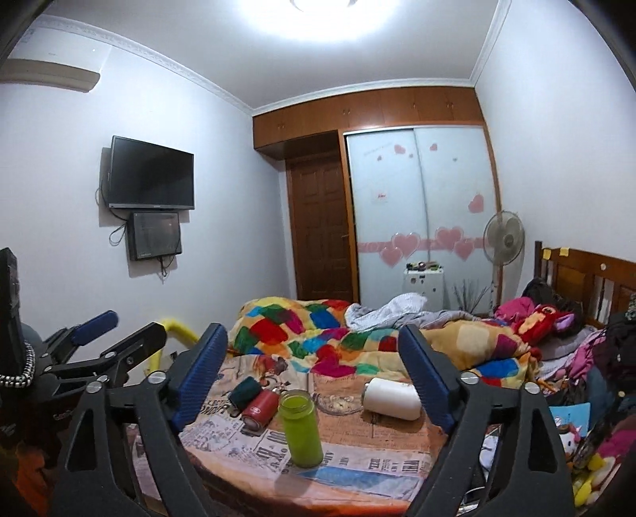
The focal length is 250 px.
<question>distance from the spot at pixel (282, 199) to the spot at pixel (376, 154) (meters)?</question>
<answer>1.49 meters</answer>
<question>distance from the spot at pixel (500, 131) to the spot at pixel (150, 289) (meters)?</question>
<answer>3.06 meters</answer>
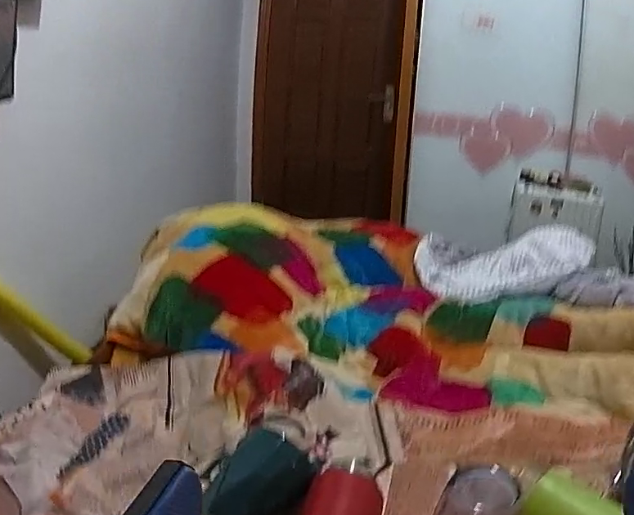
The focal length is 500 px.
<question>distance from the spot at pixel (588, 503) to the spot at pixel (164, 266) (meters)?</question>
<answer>0.82 meters</answer>
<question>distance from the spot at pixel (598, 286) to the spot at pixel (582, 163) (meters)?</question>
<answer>1.42 meters</answer>
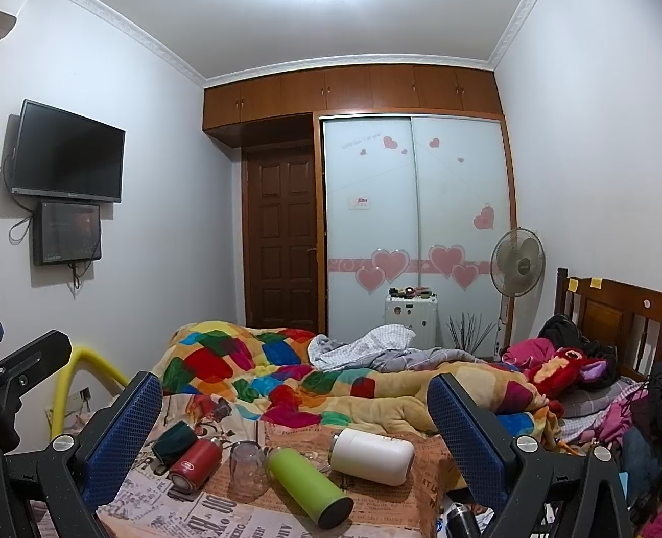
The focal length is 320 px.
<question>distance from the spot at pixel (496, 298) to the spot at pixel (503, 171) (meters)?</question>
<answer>1.00 meters</answer>
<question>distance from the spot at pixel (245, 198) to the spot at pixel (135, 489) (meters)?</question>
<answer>3.06 meters</answer>
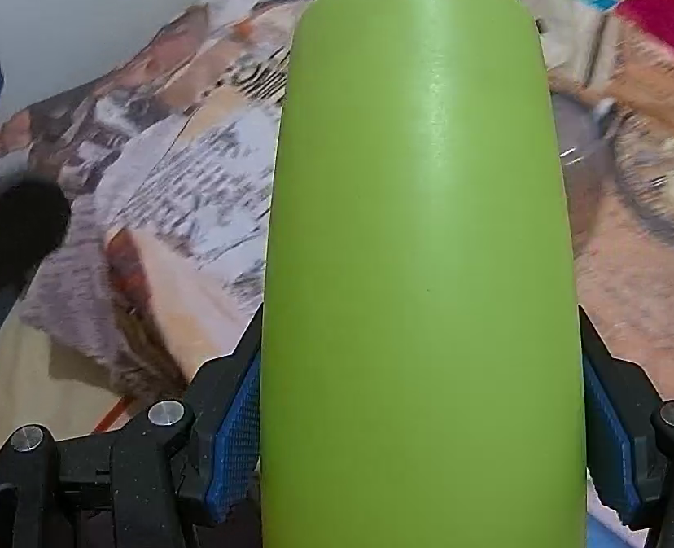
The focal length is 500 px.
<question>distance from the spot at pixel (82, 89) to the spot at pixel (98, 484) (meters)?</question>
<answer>0.72 meters</answer>
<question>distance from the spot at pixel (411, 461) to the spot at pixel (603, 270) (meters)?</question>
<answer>0.24 meters</answer>
